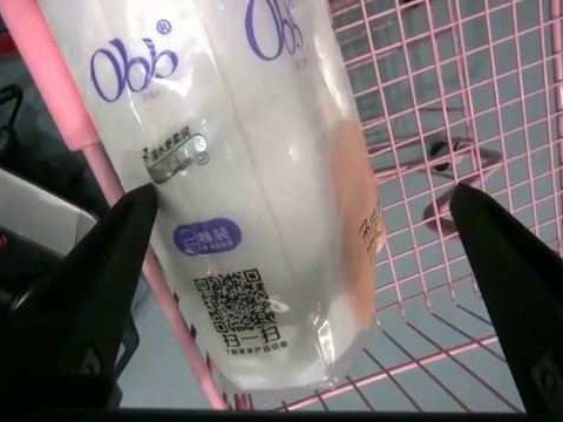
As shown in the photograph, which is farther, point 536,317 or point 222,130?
point 222,130

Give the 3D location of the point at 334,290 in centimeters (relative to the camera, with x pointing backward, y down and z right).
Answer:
(-15.2, 3.1, 2.0)

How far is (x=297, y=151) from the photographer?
131 mm

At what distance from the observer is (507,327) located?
9.6cm

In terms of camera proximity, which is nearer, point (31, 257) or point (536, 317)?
point (536, 317)

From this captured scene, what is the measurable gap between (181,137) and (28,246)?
0.64 metres

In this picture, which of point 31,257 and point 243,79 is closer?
point 243,79

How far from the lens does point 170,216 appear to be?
13.2cm

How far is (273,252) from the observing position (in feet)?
0.45

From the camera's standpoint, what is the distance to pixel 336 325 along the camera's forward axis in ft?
0.51

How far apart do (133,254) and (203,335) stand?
0.06 metres

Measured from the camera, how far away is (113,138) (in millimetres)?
130

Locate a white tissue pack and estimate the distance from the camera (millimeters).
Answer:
(249, 235), 131 millimeters

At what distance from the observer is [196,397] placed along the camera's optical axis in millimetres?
1033

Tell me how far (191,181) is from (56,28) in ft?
0.22

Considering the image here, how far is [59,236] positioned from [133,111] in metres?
0.60

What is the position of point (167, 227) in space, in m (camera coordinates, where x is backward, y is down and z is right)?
(-0.135, 0.006, -0.041)

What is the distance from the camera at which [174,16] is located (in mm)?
114
